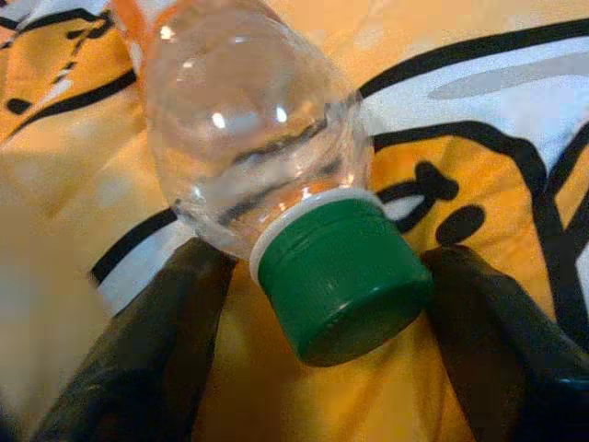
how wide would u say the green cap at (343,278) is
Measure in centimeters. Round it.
approx. 3 cm

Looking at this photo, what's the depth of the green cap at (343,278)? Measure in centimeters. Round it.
approx. 7 cm

